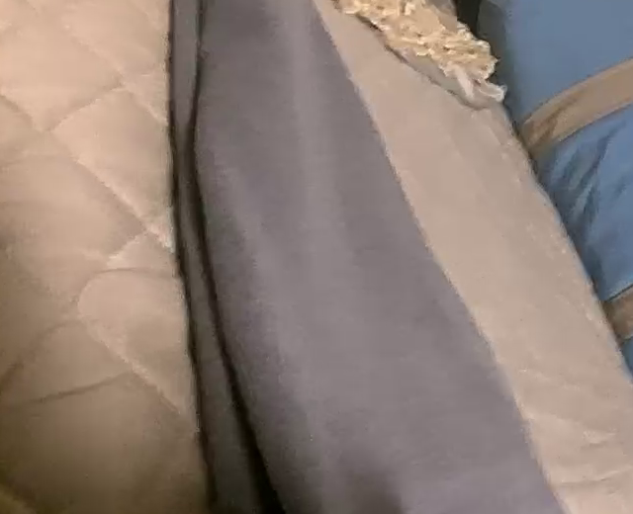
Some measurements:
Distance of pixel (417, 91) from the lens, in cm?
About 55.1 cm.
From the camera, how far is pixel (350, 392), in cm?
About 20.2 cm.
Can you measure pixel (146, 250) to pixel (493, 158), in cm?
About 46.0 cm.
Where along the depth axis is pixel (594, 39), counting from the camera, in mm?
About 663 mm.
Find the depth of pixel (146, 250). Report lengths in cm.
About 20.5 cm.
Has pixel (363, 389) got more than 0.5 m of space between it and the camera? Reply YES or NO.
NO.
